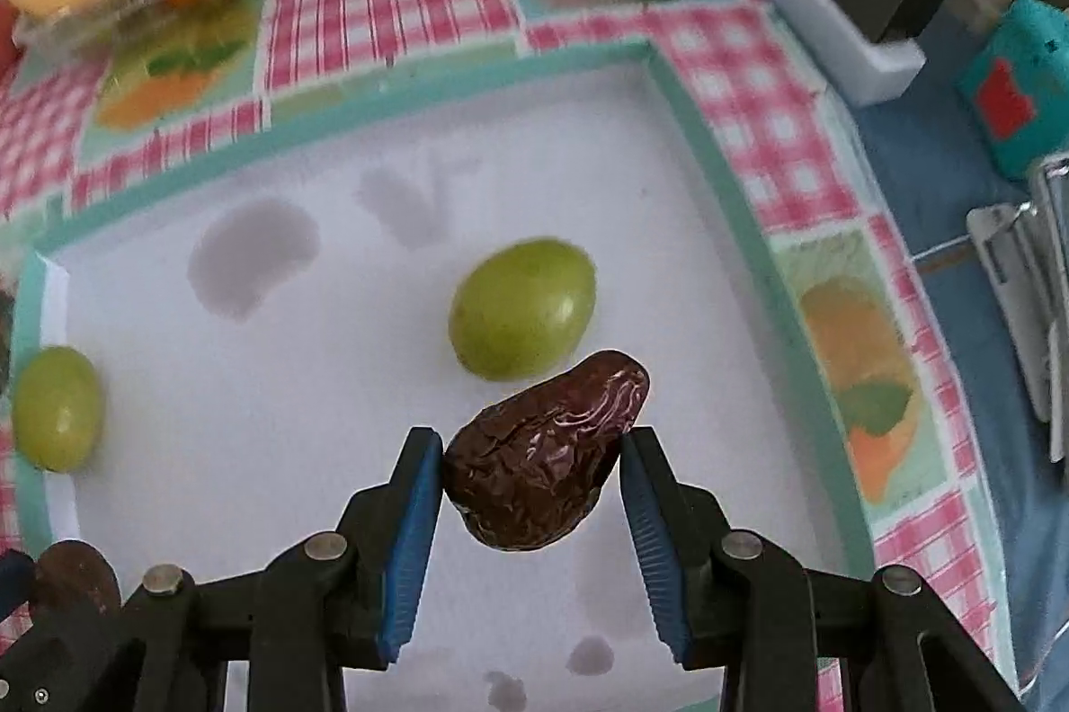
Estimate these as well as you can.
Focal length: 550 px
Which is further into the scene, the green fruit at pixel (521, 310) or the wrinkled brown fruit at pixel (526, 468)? The green fruit
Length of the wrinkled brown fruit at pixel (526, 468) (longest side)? 4.5 cm
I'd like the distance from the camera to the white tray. 17.8 cm
